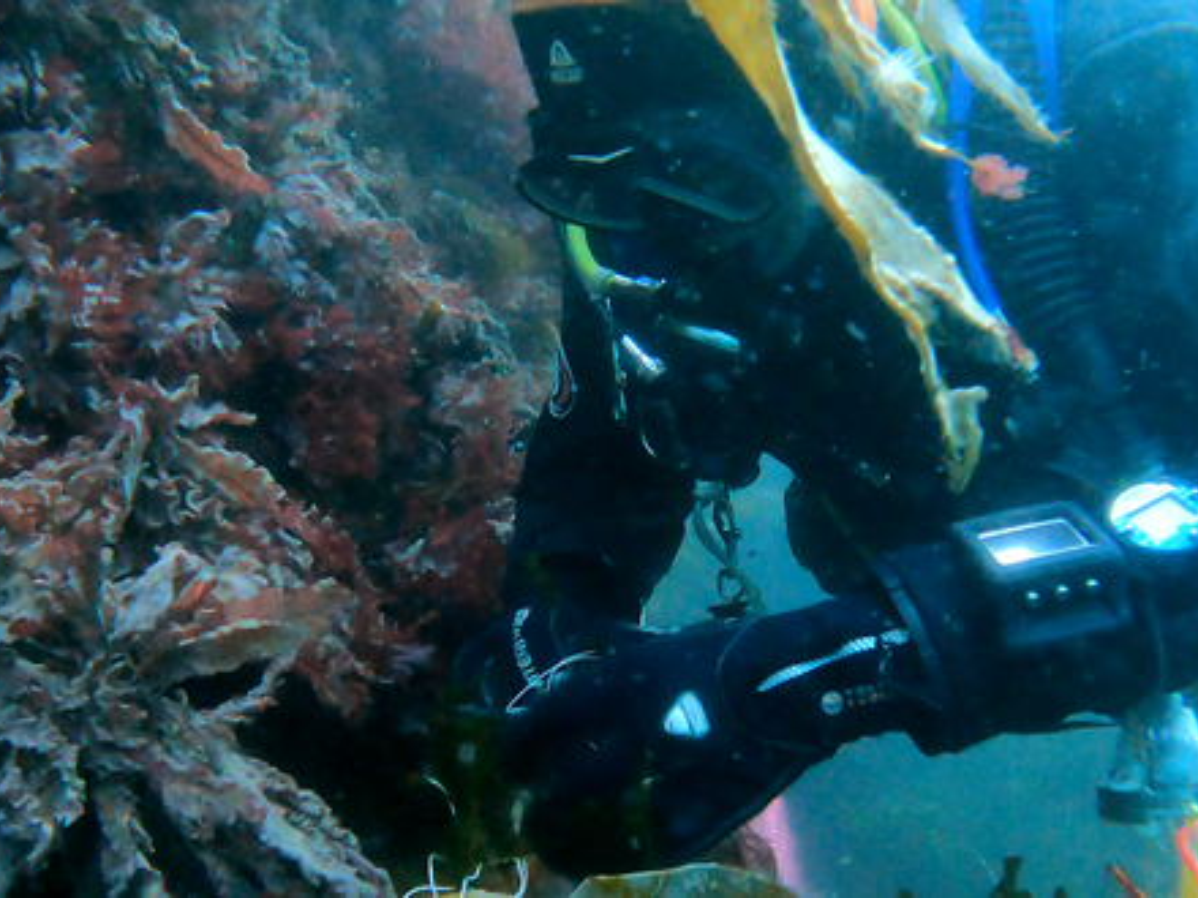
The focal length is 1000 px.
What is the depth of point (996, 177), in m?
0.577
